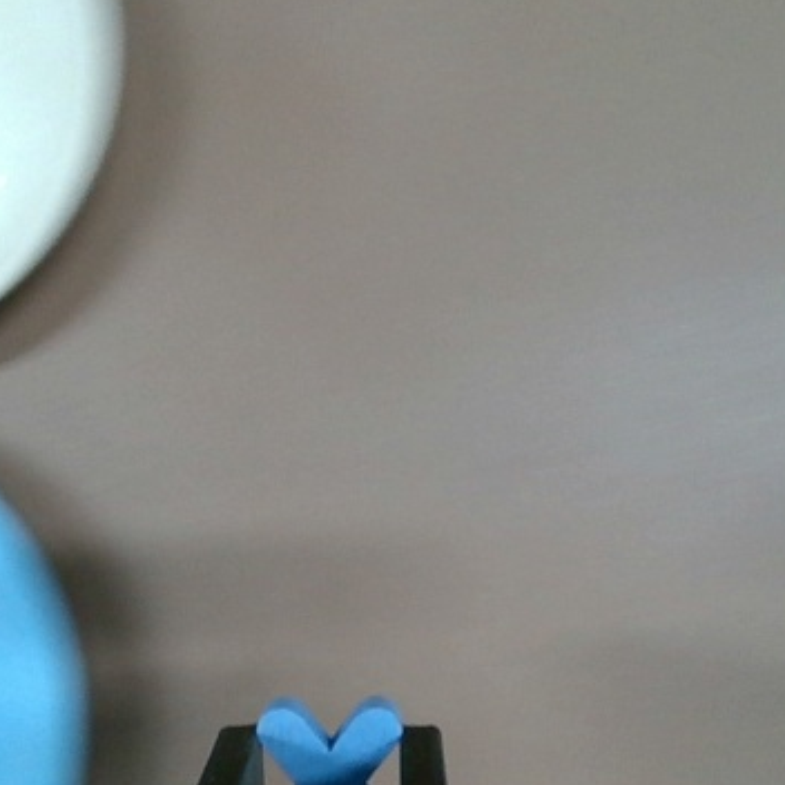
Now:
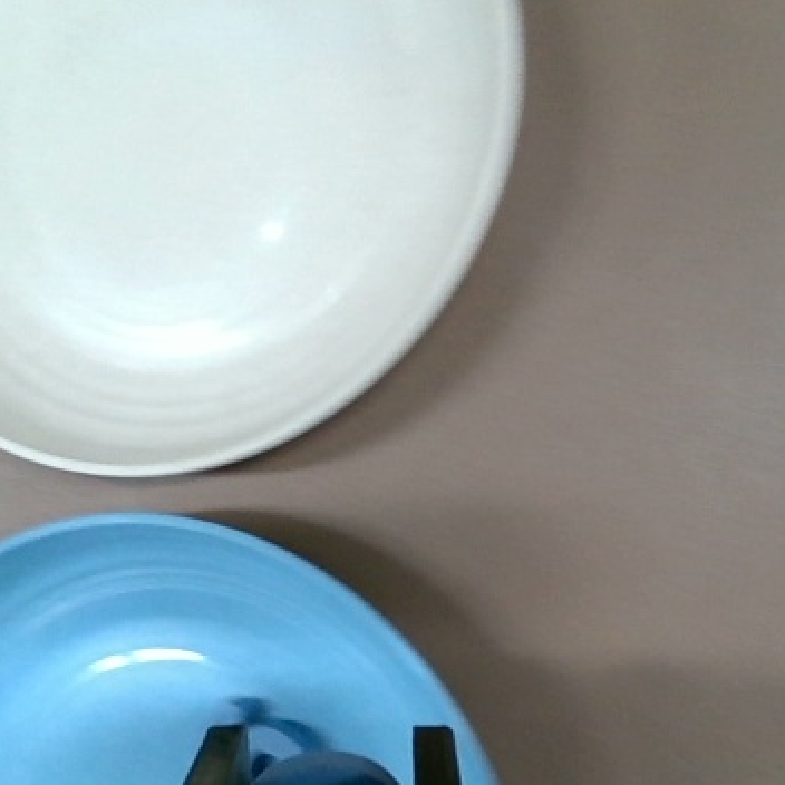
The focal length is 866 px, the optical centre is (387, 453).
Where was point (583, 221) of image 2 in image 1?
[134, 233]
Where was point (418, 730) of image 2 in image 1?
on the gripper
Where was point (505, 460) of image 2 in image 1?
[64, 414]
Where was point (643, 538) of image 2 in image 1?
[164, 478]
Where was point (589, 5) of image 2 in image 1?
[151, 69]
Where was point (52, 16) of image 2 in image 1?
out of view
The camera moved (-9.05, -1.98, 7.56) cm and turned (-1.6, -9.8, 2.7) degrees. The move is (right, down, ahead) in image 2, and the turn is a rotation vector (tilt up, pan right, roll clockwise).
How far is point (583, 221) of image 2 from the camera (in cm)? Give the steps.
In image 1: (134, 233)
Lens distortion: small
Without the rotation = (134, 233) rotated by (1.6, 9.8, -2.7) degrees = (277, 224)
Parallax in x = 277 - 583 = -306 px
Pixels from centre = 277 - 387 = -110 px
Depth = (focal length * move right - pixels from centre * move ahead) / parallax = (866 * (-9.05) - (-110) * 7.56) / (-306) = (-7837.3 - (-831.6)) / (-306) = -7005.7 / (-306) = 22.9 cm
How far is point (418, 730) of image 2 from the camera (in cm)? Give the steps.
In image 1: it moves with the camera, so can't triangulate
Estimated depth ≈ 15.5 cm
